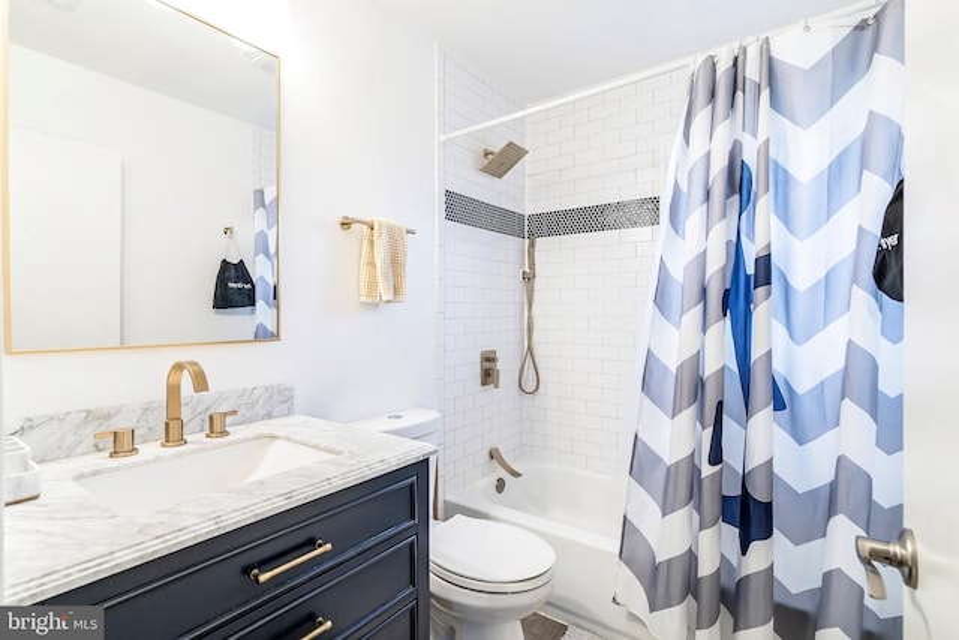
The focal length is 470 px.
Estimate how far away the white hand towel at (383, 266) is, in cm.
185.0
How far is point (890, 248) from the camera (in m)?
1.258
